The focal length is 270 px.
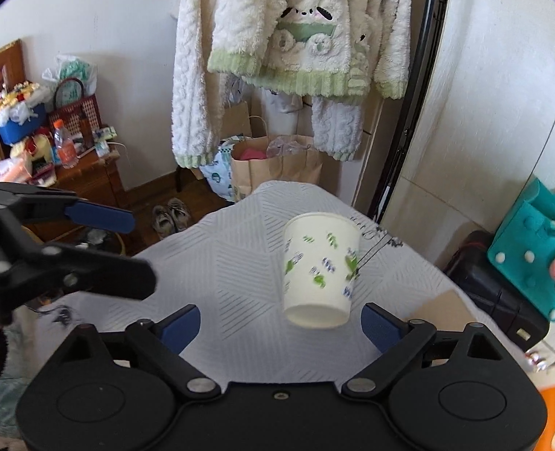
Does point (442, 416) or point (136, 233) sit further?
point (136, 233)

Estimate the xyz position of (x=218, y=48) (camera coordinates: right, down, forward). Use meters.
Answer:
(-0.109, -0.333, 0.419)

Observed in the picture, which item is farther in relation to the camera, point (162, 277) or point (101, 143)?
point (101, 143)

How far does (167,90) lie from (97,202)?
640 mm

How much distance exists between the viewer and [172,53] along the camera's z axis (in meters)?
0.995

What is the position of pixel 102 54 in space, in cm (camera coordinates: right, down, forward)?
(-71.7, -72.7, 77.6)

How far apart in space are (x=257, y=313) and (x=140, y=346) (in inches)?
6.49

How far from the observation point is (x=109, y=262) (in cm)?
9.6

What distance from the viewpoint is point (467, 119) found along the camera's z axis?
0.537m

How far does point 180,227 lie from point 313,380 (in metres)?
1.093

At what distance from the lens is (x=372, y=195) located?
3.719 feet

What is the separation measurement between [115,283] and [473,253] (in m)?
0.714

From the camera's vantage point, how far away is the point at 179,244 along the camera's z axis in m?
0.269

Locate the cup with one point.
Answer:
(318, 274)

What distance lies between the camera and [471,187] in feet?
1.994

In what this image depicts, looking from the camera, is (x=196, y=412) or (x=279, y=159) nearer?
(x=196, y=412)

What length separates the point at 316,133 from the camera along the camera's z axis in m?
0.853

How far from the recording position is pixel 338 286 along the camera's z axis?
0.191 metres
